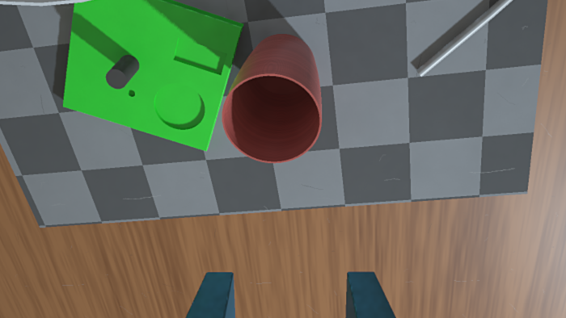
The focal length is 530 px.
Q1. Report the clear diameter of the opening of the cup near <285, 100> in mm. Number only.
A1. 56

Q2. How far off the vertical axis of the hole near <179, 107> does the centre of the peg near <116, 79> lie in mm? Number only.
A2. 47

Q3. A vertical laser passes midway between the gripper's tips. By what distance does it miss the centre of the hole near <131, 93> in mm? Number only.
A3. 145

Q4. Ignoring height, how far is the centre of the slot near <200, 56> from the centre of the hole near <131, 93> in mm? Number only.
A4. 62

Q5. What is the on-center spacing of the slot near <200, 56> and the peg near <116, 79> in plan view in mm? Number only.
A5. 53

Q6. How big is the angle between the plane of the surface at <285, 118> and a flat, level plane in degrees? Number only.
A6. 85

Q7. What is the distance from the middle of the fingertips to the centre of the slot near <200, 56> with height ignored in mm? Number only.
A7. 84

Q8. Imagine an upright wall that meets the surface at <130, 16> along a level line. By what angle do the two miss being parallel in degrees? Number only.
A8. 90

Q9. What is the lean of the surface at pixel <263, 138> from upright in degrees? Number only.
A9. 2

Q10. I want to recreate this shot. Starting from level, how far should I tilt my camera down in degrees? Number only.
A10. 58

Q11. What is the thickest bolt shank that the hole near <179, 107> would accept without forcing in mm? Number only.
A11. 39

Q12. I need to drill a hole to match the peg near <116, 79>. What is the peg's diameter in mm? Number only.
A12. 15

